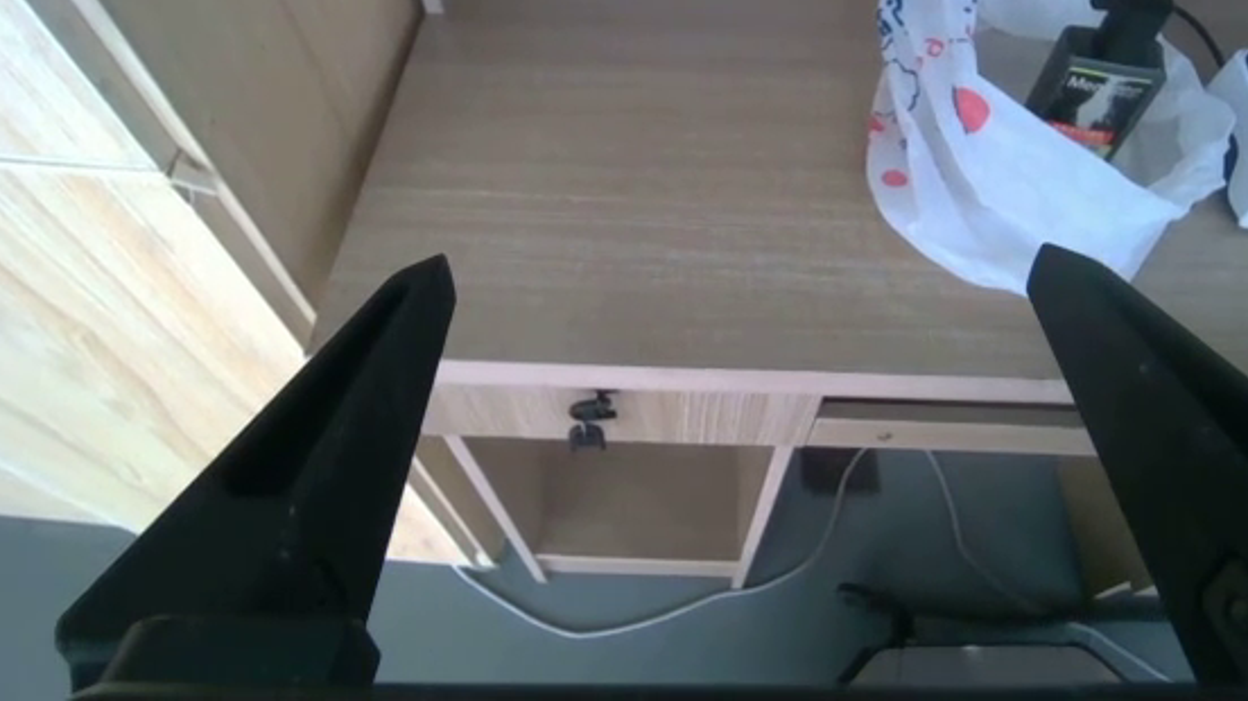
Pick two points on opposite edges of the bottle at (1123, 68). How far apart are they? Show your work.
True size: about 6.7 cm
Opposite edges: (1063, 29), (1158, 91)
Size in the image = sqrt((1158 - 1063)^2 + (91 - 29)^2) = 113 px
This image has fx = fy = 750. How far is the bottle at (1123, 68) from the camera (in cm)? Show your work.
Depth = focal length * true size / size in the image = 750 * 6.7 / 113 = 44.5 cm
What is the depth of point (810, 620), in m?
1.012
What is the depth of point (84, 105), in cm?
32.6
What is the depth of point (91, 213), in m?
0.393
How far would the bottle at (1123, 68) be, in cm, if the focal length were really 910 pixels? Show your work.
Depth = focal length * true size / size in the image = 910 * 6.7 / 113 = 54.0 cm
